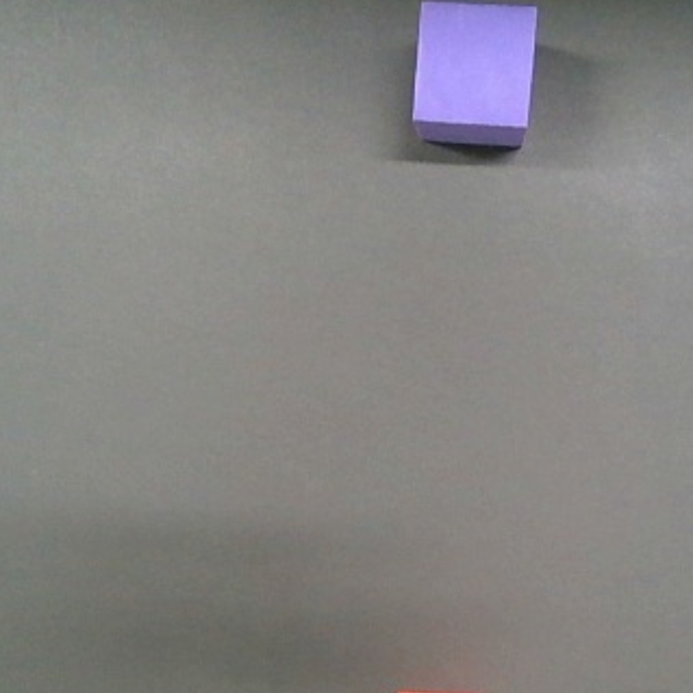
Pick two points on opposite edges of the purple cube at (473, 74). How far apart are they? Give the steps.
True size ~ 6.2 cm
Edges: (416, 72), (533, 78)
Size in pixels = sqrt((533 - 416)**2 + (78 - 72)**2) = 117 px
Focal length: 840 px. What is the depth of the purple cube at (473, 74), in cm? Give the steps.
Depth = focal length * true size / size in pixels = 840 * 6.2 / 117 = 44.5 cm
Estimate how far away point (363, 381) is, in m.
0.529
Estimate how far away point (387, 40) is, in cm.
49.2
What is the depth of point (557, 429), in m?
0.525
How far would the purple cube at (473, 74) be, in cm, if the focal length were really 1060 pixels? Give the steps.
Depth = focal length * true size / size in pixels = 1060 * 6.2 / 117 = 56.2 cm
